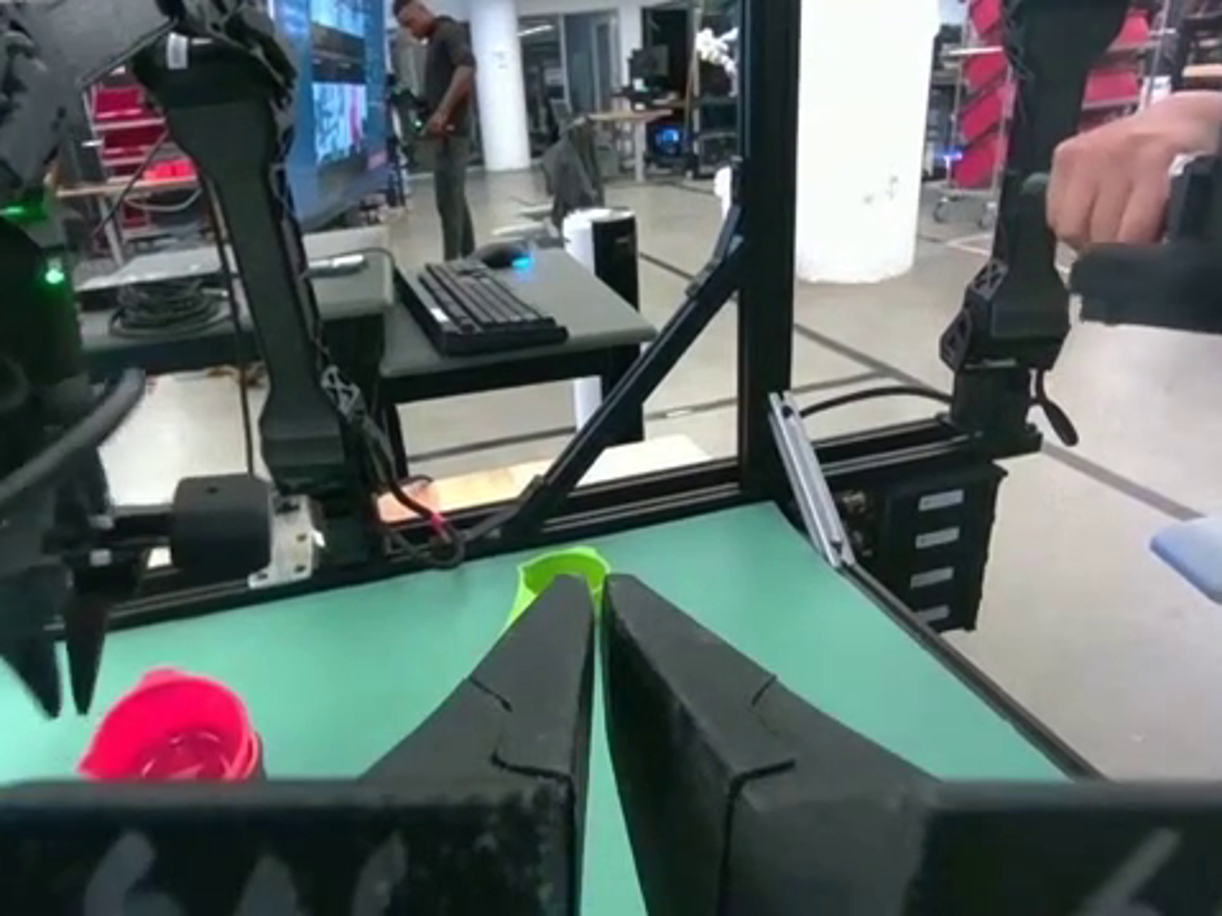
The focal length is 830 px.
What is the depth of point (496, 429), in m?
2.924
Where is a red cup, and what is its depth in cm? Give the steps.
Pixel: (174, 733)
Opposite edges: (100, 724), (248, 724)
Size in the image = 248 - 100 = 148 px
Real size ≈ 7.6 cm
Distance from the camera = focal length × real size / size in the image = 830 × 7.6 / 148 = 42.6 cm
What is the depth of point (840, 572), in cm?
63.0
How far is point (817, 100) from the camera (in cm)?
385.6
